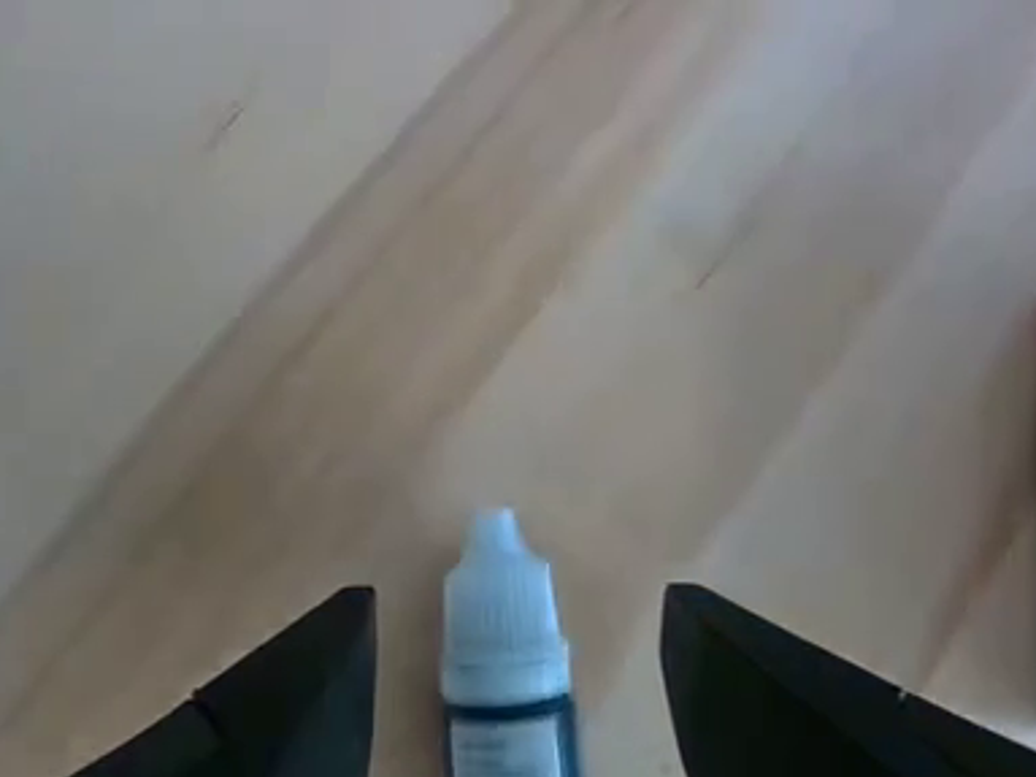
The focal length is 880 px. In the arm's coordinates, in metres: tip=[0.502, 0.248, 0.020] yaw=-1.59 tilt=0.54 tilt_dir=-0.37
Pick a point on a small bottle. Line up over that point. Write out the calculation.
Small bottle: at (509, 729)
Spot straight below the gripper: (532, 631)
Gap right in the picture ~ -0.004 m
Gap up in the picture ~ -0.012 m
Picture right, in the arm's axes = (cos(yaw), sin(yaw)) = (cos(-1.59), sin(-1.59)) = (-0.019, -1.000)
Picture up, in the arm's axes = (-sin(yaw), cos(yaw)) = (1.000, -0.019)
Move = gap right * picture right + gap up * picture up = -0.004 * (-0.019, -1.000) + (-0.012) * (1.000, -0.019) = (-0.012, 0.004) m
Goal = tip + move = (0.502, 0.248) + (-0.012, 0.004) = (0.490, 0.252) m
Length of the move = sqrt((-0.012)**2 + 0.004**2) = 0.013 m
Already lined up (within 0.02 m)? 0.013 < 0.02, so yes
